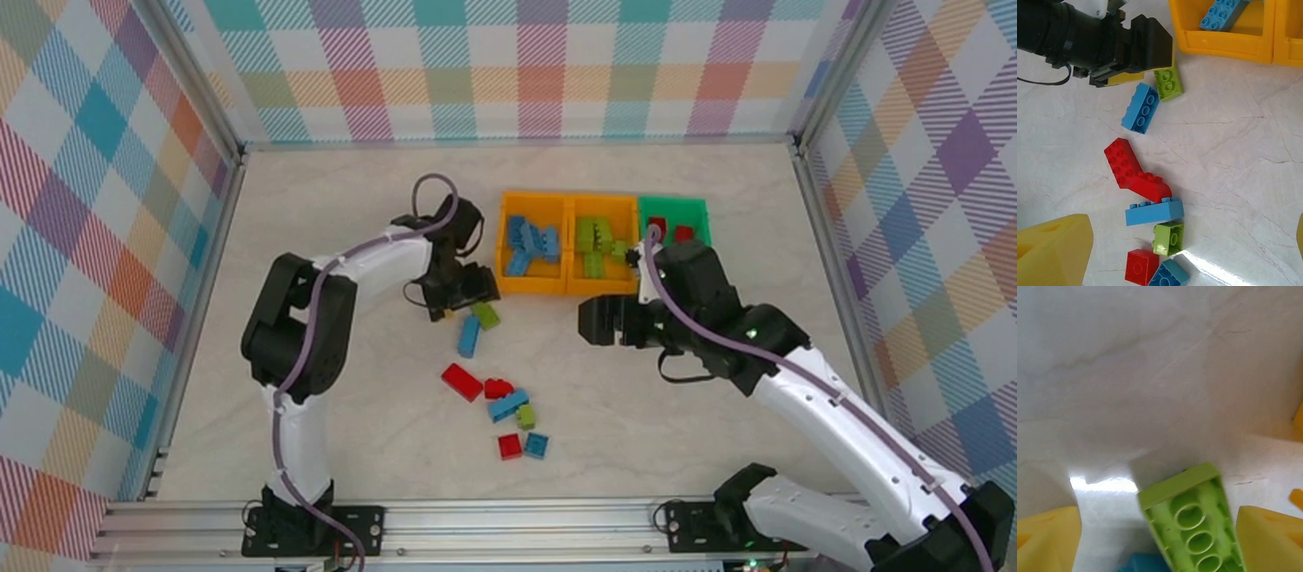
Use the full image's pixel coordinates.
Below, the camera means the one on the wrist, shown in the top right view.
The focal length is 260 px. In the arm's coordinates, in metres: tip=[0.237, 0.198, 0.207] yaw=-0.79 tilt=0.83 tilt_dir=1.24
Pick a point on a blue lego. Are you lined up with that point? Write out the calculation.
Blue lego: at (1140, 107)
Going straight down, the gripper lands at: (1277, 208)
Gap right in the image: about -0.154 m
Gap up in the image: about 0.126 m
Image right, in the arm's axes = (cos(yaw), sin(yaw)) = (cos(-0.79), sin(-0.79)) = (0.704, -0.710)
Image up, in the arm's axes = (-sin(yaw), cos(yaw)) = (0.710, 0.704)
Move = gap right * image right + gap up * image up = -0.154 * (0.704, -0.710) + 0.126 * (0.710, 0.704) = (-0.019, 0.198) m
Target = tip + move = (0.237, 0.198) + (-0.019, 0.198) = (0.218, 0.396) m
Length of the move = sqrt((-0.019)^2 + 0.198^2) = 0.199 m
Lined up (within 0.02 m)? 0.199 >= 0.02, so no
